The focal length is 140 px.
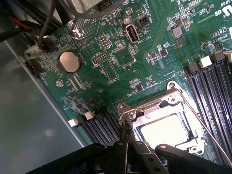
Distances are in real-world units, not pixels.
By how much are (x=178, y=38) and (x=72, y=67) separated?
0.332ft

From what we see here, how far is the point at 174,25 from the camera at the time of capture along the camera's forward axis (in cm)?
12.2

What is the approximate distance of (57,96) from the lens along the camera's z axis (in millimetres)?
158

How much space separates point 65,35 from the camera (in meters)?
0.133

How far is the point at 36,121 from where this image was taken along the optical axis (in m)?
0.130

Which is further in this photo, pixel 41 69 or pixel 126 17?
pixel 41 69

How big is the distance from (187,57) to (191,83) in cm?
2.5

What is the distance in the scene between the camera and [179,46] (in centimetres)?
12.8

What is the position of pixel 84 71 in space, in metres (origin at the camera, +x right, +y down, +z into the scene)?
(-0.032, -0.017, 0.145)

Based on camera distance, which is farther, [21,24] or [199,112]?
[199,112]

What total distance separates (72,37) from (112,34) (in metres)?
0.039

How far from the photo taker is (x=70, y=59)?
0.136m

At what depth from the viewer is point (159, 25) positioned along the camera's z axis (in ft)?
0.404

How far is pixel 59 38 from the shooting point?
135 mm

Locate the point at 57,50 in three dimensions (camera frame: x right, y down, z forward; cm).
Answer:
(-5.7, -3.7, 13.9)

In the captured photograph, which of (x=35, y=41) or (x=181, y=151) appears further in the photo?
(x=35, y=41)

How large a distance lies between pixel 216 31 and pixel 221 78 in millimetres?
43
